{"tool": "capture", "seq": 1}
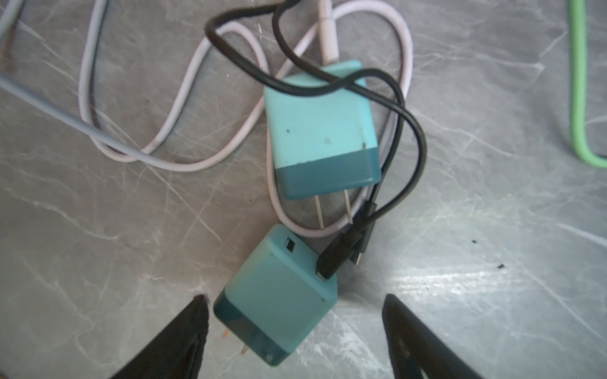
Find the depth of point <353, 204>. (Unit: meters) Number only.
0.107
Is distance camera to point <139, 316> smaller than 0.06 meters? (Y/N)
N
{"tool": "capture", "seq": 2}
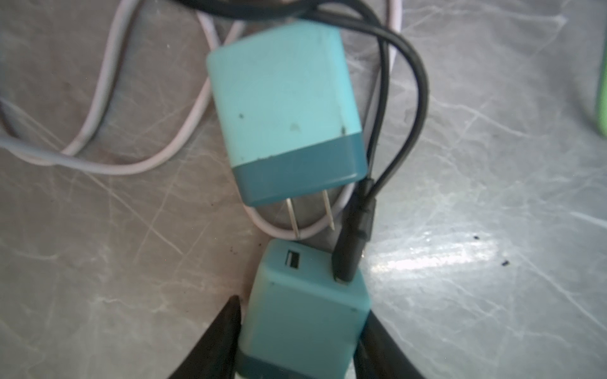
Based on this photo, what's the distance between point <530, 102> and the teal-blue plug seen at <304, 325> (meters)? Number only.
0.110
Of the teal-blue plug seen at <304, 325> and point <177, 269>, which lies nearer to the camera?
teal-blue plug seen at <304, 325>
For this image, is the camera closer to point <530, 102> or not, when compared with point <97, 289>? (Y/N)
Y
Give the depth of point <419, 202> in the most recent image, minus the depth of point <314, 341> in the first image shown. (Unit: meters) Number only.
-0.031
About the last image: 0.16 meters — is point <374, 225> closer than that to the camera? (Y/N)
Y
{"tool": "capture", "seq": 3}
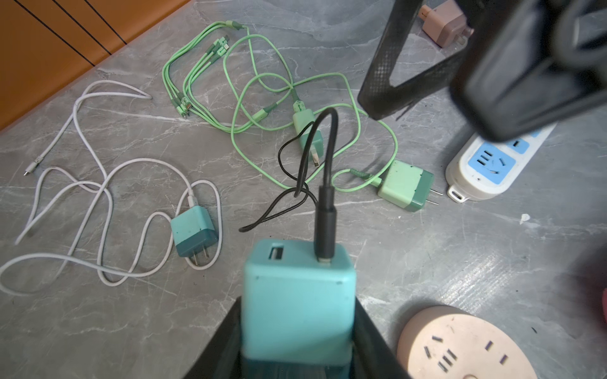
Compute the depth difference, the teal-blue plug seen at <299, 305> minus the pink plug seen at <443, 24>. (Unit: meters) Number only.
-0.210
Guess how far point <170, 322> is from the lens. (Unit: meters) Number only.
0.246
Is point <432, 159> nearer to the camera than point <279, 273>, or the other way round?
point <279, 273>
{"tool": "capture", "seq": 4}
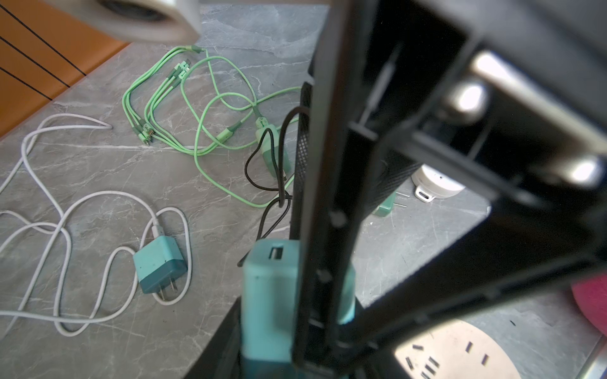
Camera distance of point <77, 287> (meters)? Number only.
0.259
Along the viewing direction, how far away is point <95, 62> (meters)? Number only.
0.409
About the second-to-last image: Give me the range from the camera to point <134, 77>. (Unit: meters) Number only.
0.365
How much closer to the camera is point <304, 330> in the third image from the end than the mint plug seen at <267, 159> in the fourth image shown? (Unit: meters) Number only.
0.169
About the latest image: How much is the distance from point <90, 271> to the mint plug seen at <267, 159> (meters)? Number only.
0.257
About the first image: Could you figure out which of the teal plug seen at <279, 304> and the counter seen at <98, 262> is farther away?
counter
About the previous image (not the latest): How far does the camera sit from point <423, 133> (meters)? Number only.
0.269
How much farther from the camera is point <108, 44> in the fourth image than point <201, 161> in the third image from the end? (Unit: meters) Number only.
0.314
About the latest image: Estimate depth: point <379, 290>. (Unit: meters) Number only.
0.220
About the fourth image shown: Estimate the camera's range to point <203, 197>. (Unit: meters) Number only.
0.277
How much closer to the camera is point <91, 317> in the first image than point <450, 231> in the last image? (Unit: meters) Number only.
0.093
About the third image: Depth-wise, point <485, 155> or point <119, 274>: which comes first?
point <485, 155>
